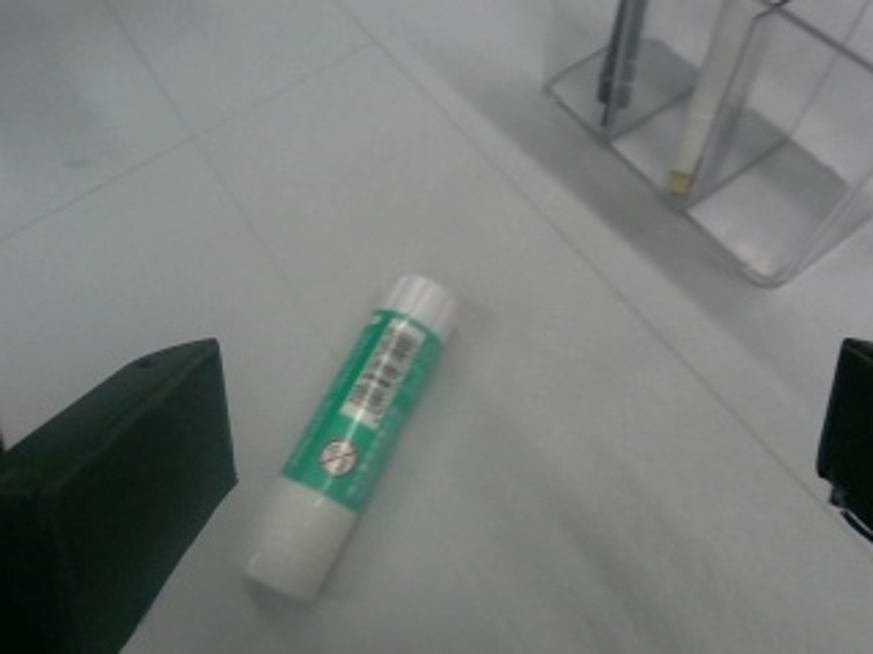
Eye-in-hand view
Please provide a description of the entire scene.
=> A glue stick with a white body and a green label bearing a barcode lies on a pale surface marked with thin lines. A clear plastic compartmented holder containing a dark pen-like item and a pale, slender item stands at the upper right. Dark gripper fingers are visible at the left and right edges of the slightly blurry image.
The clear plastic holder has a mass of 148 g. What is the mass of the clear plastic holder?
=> The mass of the clear plastic holder is 148 g.
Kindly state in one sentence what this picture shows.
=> The picture shows a white and green glue stick lying on a pale surface between two dark gripper fingers, with a clear compartmented holder nearby.
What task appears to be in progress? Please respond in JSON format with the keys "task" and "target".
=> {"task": "approaching an object, apparently to pick it up", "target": "glue stick"}
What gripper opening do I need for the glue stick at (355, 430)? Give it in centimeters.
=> roughly 2 cm
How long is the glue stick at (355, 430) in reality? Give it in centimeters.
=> roughly 10 cm
